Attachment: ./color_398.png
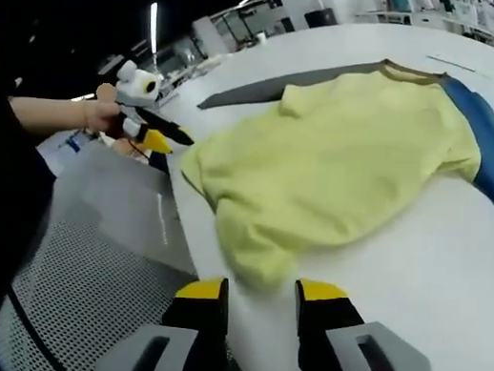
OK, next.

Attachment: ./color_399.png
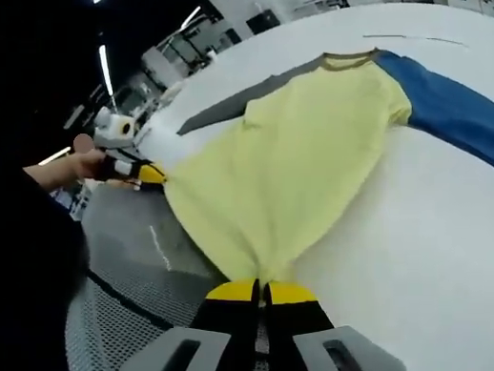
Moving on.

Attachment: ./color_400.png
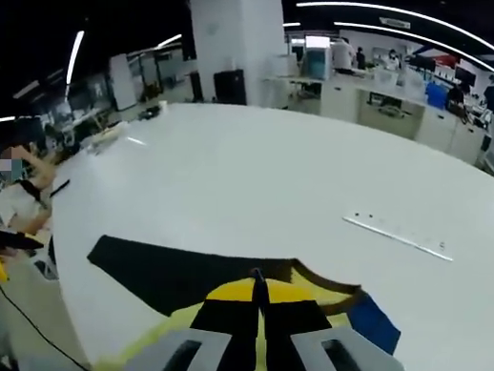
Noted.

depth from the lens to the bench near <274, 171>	554 millimetres
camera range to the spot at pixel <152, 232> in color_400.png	423 millimetres
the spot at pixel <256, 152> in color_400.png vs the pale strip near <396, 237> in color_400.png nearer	The pale strip near <396, 237> in color_400.png
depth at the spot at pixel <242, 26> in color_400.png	2023 millimetres
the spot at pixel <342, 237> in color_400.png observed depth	350 millimetres
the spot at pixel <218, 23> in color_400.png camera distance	2162 millimetres
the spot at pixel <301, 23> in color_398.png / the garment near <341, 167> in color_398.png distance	3445 millimetres
